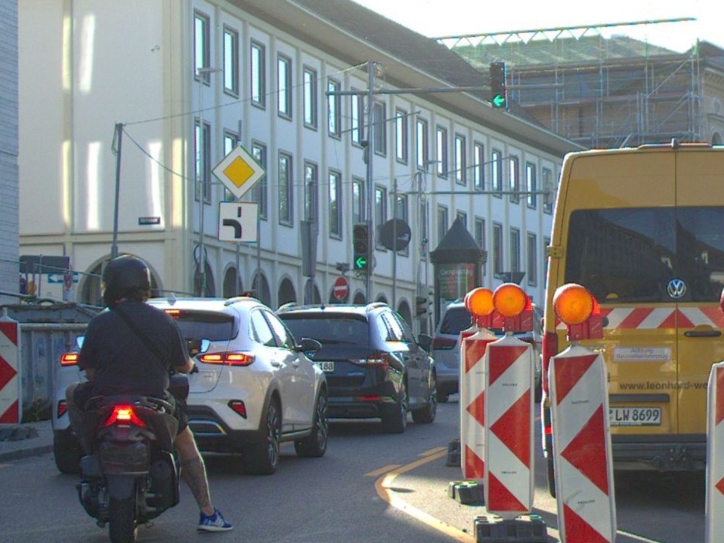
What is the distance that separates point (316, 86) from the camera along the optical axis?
7812 centimetres

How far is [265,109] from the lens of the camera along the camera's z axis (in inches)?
2883

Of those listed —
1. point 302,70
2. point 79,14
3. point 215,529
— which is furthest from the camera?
point 302,70

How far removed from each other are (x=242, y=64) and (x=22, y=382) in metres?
45.5

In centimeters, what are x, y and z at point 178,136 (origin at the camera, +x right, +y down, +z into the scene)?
(-484, -352, 6818)

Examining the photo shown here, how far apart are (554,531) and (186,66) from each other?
176 ft

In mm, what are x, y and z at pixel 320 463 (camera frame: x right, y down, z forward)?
(-371, 1699, 22946)

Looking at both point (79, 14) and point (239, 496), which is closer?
point (239, 496)

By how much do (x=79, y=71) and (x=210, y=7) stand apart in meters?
3.96

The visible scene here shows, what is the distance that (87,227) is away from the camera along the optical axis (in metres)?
68.6

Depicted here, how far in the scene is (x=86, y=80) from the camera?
68834mm

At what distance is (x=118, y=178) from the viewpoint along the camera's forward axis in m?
68.5

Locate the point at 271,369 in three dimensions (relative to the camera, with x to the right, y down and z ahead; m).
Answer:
(-0.74, 0.80, 20.97)

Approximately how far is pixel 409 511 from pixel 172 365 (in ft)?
9.23

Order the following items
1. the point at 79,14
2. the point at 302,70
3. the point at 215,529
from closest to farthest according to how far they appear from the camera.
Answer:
the point at 215,529, the point at 79,14, the point at 302,70

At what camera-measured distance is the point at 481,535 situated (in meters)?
15.8

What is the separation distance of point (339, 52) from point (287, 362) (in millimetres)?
59108

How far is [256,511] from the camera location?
694 inches

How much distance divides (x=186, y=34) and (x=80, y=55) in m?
3.01

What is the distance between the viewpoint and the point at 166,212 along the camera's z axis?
223 ft

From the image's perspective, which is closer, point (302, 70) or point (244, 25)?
point (244, 25)

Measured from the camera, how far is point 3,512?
17.5 meters
